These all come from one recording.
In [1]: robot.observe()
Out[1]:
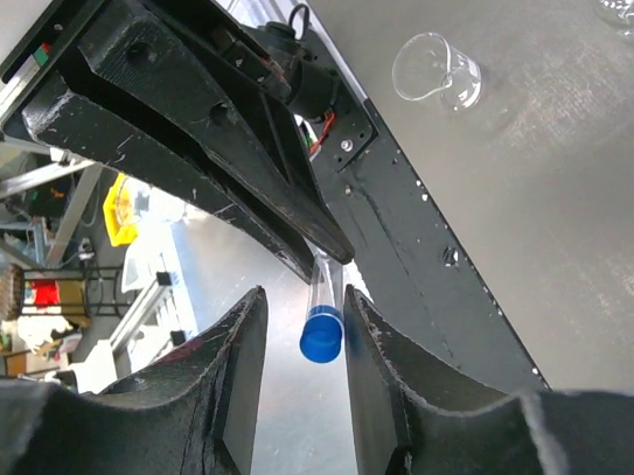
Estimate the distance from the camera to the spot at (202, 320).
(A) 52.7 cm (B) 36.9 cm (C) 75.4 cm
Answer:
C
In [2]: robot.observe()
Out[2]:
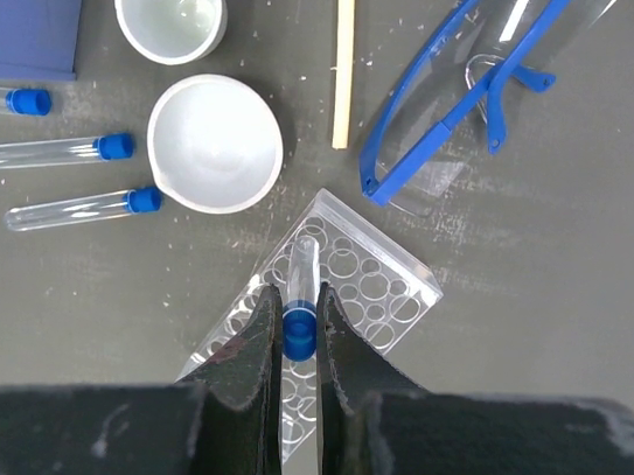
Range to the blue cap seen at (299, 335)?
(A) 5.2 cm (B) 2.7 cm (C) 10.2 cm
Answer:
C
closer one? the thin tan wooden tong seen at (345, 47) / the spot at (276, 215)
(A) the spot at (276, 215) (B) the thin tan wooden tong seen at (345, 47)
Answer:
B
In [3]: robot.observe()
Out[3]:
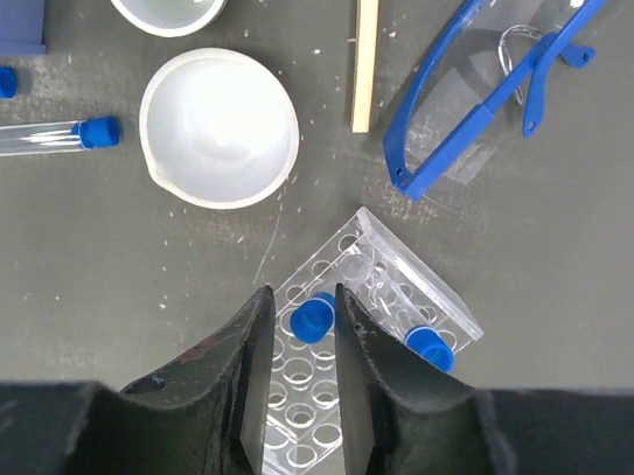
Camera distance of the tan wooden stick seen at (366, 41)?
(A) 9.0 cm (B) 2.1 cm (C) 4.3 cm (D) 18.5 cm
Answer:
D
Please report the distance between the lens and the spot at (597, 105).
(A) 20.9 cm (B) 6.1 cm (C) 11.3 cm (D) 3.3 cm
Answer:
A
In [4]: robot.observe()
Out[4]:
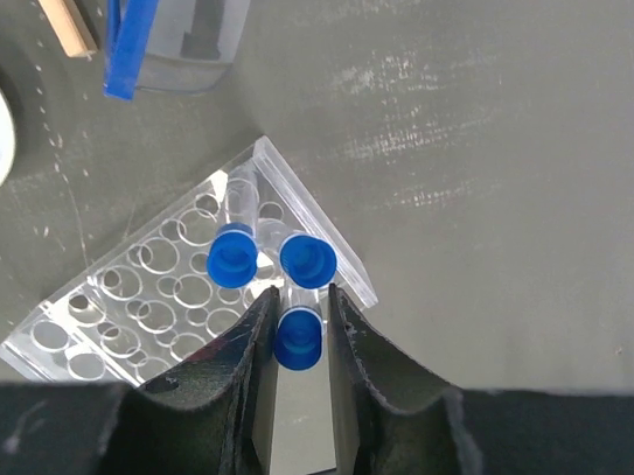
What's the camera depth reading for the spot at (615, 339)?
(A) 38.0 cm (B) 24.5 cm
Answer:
B
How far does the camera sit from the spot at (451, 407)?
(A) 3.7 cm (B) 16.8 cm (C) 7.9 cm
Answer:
A
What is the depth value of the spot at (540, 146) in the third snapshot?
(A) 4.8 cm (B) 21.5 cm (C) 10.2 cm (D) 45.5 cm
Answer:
B
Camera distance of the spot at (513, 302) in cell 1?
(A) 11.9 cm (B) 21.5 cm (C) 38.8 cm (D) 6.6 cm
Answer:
C
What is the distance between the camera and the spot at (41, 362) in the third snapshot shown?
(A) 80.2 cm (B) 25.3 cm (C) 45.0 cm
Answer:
B
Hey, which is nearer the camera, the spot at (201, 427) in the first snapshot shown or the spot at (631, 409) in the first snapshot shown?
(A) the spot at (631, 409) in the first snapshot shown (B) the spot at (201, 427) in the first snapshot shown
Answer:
A
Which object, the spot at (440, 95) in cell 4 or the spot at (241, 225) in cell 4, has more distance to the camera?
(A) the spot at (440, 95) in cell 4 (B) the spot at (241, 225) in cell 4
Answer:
A
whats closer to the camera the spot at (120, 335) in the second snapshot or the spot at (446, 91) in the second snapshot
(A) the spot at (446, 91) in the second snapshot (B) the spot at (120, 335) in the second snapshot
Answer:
A
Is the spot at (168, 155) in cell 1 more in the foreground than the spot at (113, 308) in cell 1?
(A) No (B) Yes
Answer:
B
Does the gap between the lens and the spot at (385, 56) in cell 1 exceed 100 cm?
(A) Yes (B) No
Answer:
B
